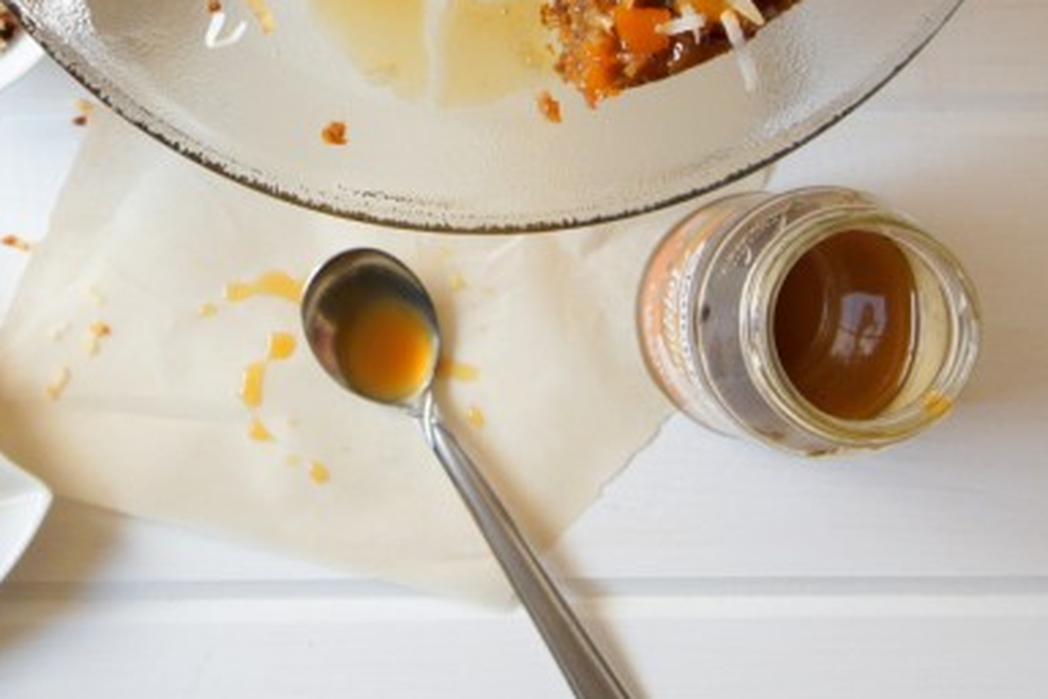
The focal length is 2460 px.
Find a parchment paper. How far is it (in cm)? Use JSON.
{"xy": [252, 402], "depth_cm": 68.9}
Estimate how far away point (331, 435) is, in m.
0.691
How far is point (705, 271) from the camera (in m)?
0.660
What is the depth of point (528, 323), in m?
0.694
